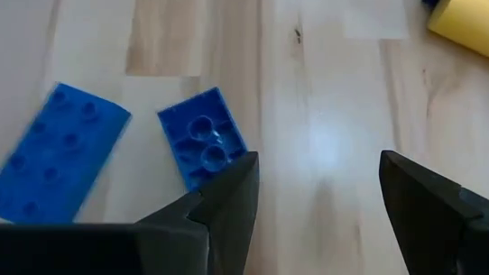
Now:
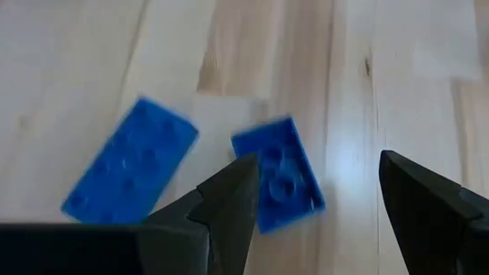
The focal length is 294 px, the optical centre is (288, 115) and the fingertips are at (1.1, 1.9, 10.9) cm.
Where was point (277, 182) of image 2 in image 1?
[208, 152]
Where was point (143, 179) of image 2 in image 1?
[68, 166]
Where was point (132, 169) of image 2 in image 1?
[55, 158]
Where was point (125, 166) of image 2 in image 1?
[48, 155]
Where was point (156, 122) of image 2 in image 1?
[79, 106]
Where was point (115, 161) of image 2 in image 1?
[35, 152]
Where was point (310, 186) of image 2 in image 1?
[241, 151]
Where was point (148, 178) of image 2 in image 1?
[74, 163]
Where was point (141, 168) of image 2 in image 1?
[65, 155]
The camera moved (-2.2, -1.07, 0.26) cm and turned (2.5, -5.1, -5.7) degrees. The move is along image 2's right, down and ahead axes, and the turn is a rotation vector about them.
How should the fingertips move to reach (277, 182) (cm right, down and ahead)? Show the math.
Same point in image 1: (208, 152)
Lens distortion: small
Without the rotation = (208, 152) rotated by (-2.5, 5.1, 5.7) degrees = (231, 157)
Disparity in x = 231 - 277 = -46 px
Pixels from centre = 231 - 288 = -57 px
Depth = (focal length × move right - pixels from centre × move ahead) / disparity = (294 × (-2.2) - (-57) × 0.26) / (-46) = (-646.8 - (-14.82)) / (-46) = -631.98 / (-46) = 13.7 cm
Right of the camera = (x - centre x) × depth / focal length = (277 - 288) × 13.7 / 294 = -0.5 cm
Down from the camera = (y - centre y) × depth / focal length = (182 - 115) × 13.7 / 294 = 3.1 cm
Offset = (right, down, depth) - fingertips = (-0.5, 3.1, 13.7) - (1.1, 1.9, 10.9) = (-1.6, 1.2, 2.8) cm
Between the fingers? no
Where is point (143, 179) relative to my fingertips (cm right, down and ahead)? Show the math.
Same point in image 1: (68, 166)
Lens distortion: small
Without the rotation = (68, 166) rotated by (-2.5, 5.1, 5.7) degrees = (101, 156)
Disparity in x = 101 - 143 = -42 px
Pixels from centre = 101 - 288 = -187 px
Depth = (focal length × move right - pixels from centre × move ahead) / disparity = (294 × (-2.2) - (-187) × 0.26) / (-42) = (-646.8 - (-48.62)) / (-42) = -598.18 / (-42) = 14.2 cm
Right of the camera = (x - centre x) × depth / focal length = (143 - 288) × 14.2 / 294 = -7.0 cm
Down from the camera = (y - centre y) × depth / focal length = (179 - 115) × 14.2 / 294 = 3.1 cm
Offset = (right, down, depth) - fingertips = (-7.0, 3.1, 14.2) - (1.1, 1.9, 10.9) = (-8.1, 1.2, 3.3) cm
Between the fingers? no
